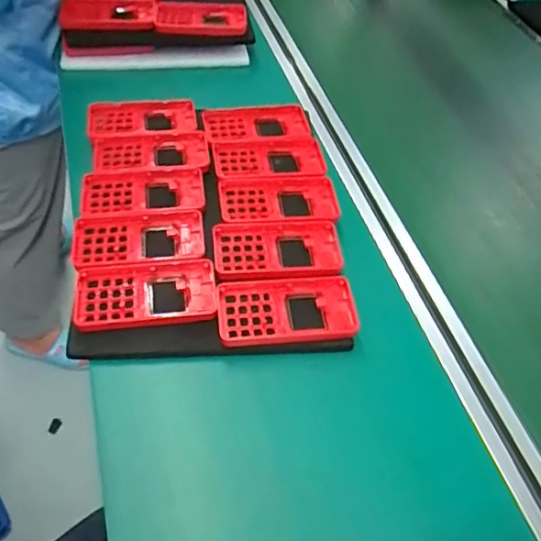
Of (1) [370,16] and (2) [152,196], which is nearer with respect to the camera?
(2) [152,196]

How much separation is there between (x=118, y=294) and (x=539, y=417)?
695mm

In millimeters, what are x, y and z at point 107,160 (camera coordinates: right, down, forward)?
(-185, -124, 640)

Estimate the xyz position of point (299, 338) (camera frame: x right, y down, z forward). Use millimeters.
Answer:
(25, 60, 498)

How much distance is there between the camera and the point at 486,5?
1.098m

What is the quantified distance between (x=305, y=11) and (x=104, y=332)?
82.6cm

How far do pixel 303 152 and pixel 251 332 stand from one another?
0.257m

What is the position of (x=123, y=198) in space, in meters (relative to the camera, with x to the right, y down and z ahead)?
(-0.157, -0.077, 0.602)

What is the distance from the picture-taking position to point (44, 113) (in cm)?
85.0

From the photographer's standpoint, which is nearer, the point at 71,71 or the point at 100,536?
the point at 100,536

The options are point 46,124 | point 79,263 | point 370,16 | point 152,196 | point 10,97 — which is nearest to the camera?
point 79,263

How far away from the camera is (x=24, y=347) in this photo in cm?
135.3

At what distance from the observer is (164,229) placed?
57.1 centimetres

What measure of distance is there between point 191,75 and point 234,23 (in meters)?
0.100

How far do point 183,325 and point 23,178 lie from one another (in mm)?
574

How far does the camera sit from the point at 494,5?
3.544 feet

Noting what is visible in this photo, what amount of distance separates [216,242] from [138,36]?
1.286 ft

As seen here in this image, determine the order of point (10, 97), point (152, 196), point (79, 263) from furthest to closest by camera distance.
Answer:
point (10, 97)
point (152, 196)
point (79, 263)

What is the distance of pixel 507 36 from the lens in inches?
41.08

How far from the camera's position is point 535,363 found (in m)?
0.897

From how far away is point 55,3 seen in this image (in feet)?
2.677

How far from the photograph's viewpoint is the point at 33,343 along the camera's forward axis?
1.344m

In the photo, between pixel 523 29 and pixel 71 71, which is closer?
pixel 71 71
